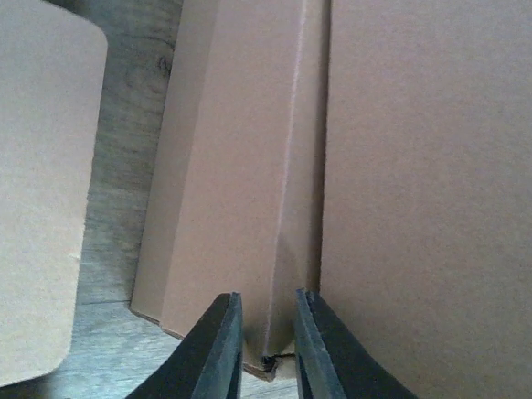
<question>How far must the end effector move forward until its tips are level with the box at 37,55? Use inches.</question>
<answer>3.9 inches.</answer>
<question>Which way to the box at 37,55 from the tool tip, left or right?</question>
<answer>Left.</answer>
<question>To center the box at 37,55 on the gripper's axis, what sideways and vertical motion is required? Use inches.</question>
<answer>4.2 inches left and 2.2 inches up.</answer>
